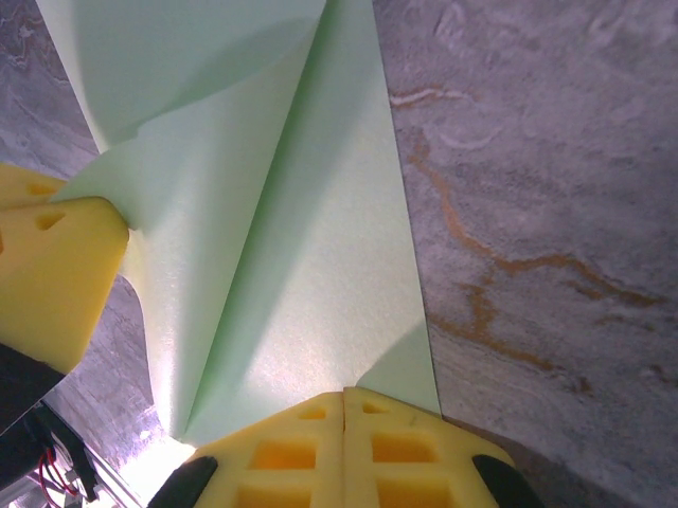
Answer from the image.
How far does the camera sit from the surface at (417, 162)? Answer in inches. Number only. 2.5
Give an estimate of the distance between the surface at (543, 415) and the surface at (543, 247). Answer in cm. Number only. 2.8
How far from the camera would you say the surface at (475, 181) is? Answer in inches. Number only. 2.3
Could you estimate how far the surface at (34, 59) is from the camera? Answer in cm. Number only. 13.6
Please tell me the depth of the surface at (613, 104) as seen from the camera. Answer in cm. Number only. 4.6
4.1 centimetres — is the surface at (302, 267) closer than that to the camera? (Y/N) N.
